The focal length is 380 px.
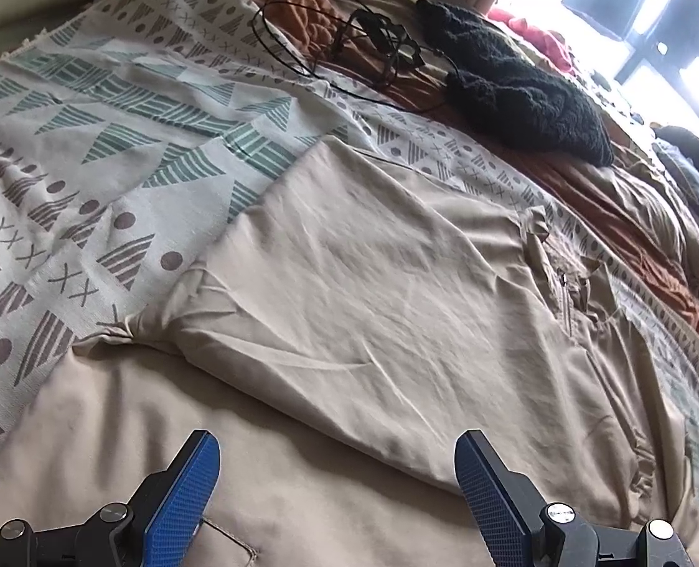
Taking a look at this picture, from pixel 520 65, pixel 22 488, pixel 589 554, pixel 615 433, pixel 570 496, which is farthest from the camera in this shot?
pixel 520 65

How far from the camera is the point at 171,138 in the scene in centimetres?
30.1

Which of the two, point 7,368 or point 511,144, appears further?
point 511,144

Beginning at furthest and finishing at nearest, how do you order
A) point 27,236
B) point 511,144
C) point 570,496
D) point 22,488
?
point 511,144 > point 570,496 > point 27,236 > point 22,488

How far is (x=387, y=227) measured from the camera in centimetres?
32.8

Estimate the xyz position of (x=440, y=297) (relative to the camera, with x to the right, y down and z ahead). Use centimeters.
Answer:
(7.6, 1.1, 31.1)

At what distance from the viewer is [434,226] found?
0.35 m

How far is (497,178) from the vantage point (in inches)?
20.04

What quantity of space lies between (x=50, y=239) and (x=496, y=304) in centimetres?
36.8

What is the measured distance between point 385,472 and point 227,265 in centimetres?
15.3

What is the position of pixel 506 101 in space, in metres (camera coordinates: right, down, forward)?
(0.275, -0.328, 0.577)

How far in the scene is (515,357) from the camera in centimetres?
30.0

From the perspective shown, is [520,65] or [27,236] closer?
[27,236]

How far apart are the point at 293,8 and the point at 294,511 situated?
2.321 feet

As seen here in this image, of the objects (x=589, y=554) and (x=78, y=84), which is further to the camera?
(x=78, y=84)

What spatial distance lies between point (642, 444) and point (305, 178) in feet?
1.39

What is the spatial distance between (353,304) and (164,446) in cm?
15.5

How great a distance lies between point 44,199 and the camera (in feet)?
0.69

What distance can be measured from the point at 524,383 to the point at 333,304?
17.2 centimetres

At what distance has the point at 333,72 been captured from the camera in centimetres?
54.7

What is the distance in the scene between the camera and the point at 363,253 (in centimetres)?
29.7

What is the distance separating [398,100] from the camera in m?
0.57

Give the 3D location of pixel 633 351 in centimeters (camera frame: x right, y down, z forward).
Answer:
(38.3, 7.7, 40.1)
